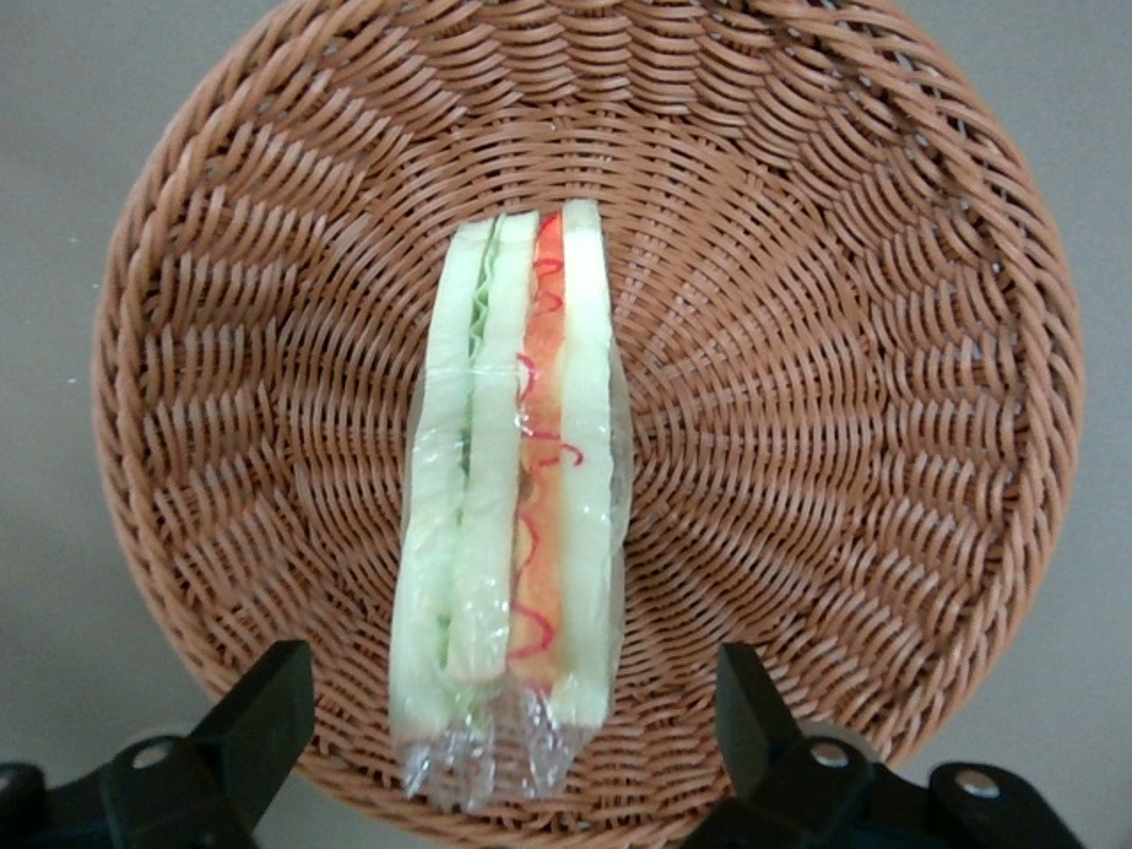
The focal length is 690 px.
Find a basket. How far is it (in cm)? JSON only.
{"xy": [846, 308], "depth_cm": 23.2}
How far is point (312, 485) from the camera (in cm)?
25.6
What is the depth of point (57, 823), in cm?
9.7
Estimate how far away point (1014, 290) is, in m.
0.19
